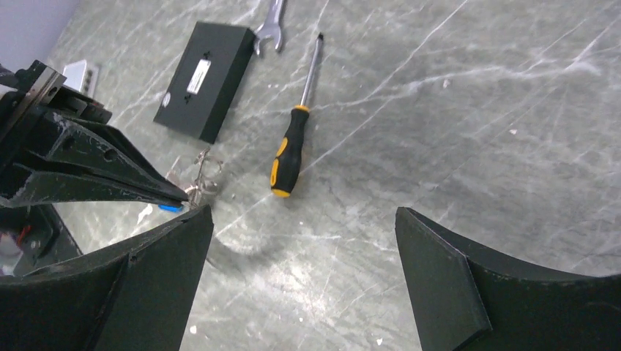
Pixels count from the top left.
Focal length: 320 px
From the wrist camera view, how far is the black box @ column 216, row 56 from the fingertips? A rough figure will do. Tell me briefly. My estimate: 34 cm.
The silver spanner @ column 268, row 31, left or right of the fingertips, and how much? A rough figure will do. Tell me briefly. That's 6 cm to the left.
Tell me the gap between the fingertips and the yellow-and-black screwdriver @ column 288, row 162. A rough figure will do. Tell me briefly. Around 19 cm, I'd say.
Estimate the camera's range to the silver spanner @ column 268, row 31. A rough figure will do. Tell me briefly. It's about 41 cm away.
